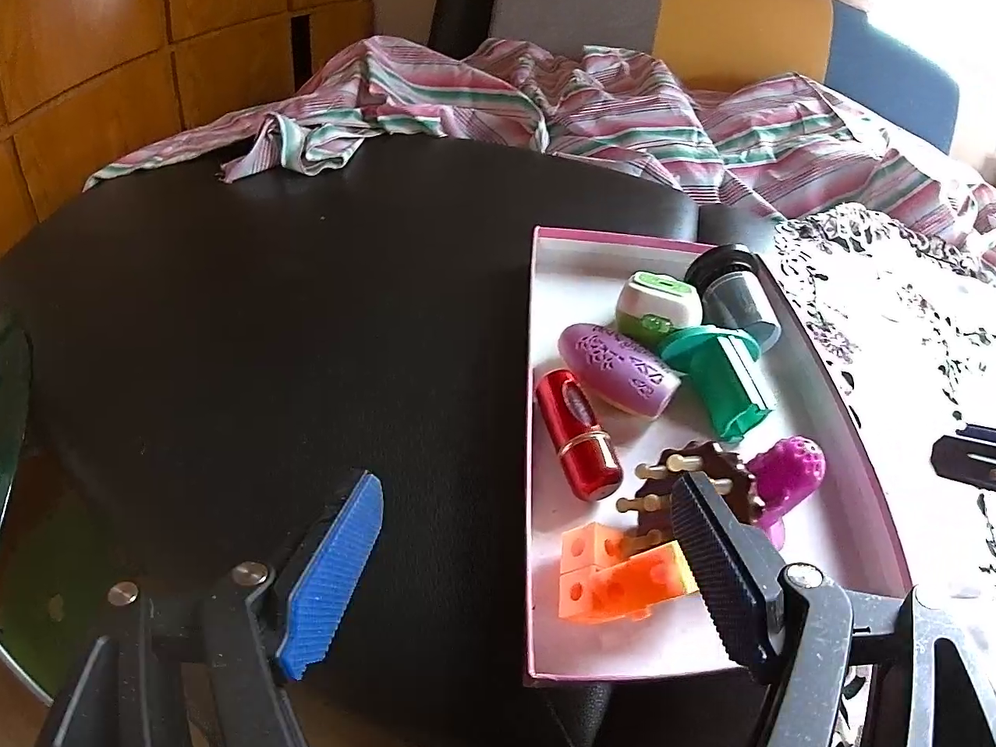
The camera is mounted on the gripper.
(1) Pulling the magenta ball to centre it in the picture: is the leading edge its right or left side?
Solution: left
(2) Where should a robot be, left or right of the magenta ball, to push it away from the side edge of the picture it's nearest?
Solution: right
